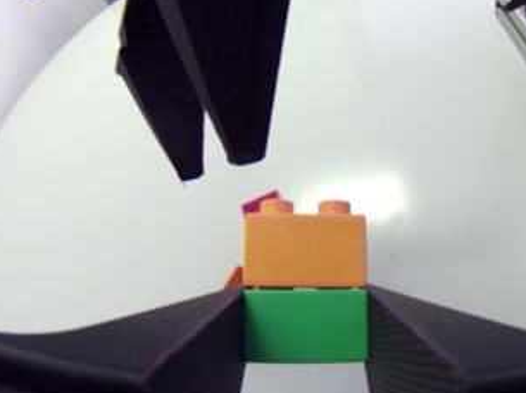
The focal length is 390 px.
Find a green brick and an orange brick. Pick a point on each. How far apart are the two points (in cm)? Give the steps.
Green brick: pixel (306, 324), depth ≈ 9.8 cm
Orange brick: pixel (306, 245), depth ≈ 10.3 cm
Difference in the image plane ≈ 2.0 cm
Depth difference = 10.3 − 9.8 = 0.5 cm
Straight-line distance = √(difference in the image plane² + depth difference²) = √(2.0² + 0.5²) = 2.1 cm
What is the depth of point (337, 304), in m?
0.099
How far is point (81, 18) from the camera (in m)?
0.908
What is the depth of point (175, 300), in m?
0.286
